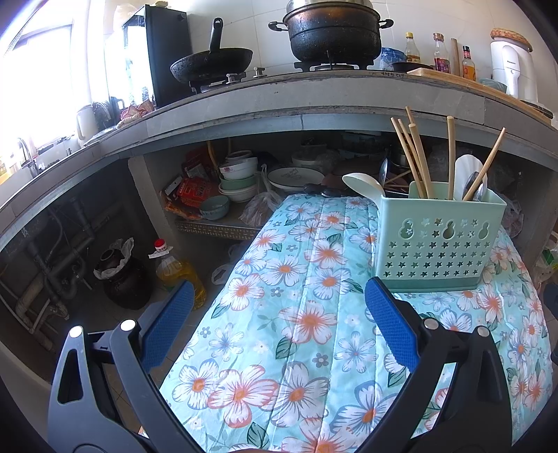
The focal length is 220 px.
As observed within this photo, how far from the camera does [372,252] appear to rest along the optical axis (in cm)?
32.6

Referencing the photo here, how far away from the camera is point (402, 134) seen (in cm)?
25.0

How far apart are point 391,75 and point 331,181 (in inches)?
15.71

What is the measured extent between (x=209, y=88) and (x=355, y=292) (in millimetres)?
708

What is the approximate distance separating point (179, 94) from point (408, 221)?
100.4 centimetres

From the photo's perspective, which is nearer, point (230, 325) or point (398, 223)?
point (398, 223)

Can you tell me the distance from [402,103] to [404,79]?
0.147 feet

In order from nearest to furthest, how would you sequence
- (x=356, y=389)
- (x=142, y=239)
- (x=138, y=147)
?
1. (x=356, y=389)
2. (x=138, y=147)
3. (x=142, y=239)

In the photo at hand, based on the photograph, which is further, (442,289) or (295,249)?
(295,249)

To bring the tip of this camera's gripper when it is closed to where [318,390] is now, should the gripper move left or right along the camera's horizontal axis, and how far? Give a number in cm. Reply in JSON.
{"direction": "right", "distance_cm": 3.8}

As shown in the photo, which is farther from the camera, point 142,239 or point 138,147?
point 142,239

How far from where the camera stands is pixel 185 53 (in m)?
0.752

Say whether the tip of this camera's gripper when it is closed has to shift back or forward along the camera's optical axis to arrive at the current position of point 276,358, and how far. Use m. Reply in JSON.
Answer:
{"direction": "forward", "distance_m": 0.070}

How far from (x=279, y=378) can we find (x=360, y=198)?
0.416 m

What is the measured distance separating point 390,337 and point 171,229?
834mm

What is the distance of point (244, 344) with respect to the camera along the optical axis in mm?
220

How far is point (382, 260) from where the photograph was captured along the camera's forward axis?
0.807 ft

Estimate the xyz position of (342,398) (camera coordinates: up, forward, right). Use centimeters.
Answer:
(-17.6, 15.3, 6.2)

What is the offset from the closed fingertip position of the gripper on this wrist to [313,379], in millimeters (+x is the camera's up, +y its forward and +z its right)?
(-129, 46, 34)

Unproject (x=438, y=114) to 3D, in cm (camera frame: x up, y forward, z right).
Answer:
(18.7, 26.2, 27.5)

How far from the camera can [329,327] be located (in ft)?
0.760

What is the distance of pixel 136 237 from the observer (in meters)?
1.146

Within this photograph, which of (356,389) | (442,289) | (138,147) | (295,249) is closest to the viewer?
(356,389)

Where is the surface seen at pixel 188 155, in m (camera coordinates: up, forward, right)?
(0.281, 0.825, -0.391)

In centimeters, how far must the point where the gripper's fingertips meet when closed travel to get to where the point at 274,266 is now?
20.0

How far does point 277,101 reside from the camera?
13.69 inches

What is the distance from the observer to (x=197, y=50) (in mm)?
789
